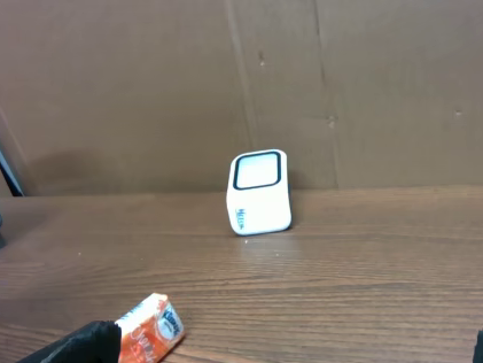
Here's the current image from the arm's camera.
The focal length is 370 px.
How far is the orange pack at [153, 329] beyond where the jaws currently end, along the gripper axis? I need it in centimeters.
Ignoring sideways offset, the orange pack at [153, 329] is ahead of the fingertips along the gripper's axis by 18.7 cm.
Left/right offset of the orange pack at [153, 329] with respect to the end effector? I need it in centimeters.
Laterally, the orange pack at [153, 329] lies away from the gripper tips by 13.3 cm left.
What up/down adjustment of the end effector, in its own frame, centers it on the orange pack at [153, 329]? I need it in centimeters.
The up/down move of the end effector in its own frame that lines it up with the orange pack at [153, 329] is 17.1 cm down.
